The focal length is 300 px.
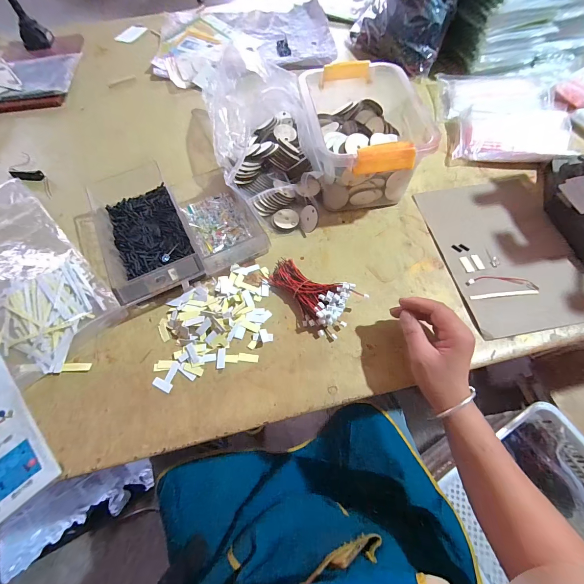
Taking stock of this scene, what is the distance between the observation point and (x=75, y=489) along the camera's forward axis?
1003 mm

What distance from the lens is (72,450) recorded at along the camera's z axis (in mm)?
360

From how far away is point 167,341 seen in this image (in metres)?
0.42

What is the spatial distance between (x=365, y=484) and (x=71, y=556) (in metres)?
1.09

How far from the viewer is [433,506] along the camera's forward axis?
0.46m

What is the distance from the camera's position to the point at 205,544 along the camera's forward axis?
458 millimetres

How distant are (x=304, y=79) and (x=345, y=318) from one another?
416 mm

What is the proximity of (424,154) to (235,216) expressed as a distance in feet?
1.04

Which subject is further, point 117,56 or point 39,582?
point 39,582

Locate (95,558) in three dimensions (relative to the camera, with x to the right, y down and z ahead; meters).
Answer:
(-0.629, 0.852, 0.944)

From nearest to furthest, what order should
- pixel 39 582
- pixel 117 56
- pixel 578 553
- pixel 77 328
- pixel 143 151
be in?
pixel 578 553, pixel 77 328, pixel 143 151, pixel 117 56, pixel 39 582

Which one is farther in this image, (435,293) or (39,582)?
(39,582)

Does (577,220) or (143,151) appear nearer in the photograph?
(577,220)

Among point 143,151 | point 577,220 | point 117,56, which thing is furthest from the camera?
point 117,56

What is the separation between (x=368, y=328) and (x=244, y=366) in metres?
0.18

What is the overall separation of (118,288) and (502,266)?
1.850ft

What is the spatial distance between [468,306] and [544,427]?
0.67 meters

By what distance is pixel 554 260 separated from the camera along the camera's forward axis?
18.44 inches

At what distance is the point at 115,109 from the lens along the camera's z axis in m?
0.70

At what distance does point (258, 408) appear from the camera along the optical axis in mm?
378

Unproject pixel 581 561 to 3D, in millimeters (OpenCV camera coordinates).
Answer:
(289, 269, 295)

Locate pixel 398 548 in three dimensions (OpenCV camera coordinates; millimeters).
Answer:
(144, 347, 399)

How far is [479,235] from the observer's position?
0.49 metres
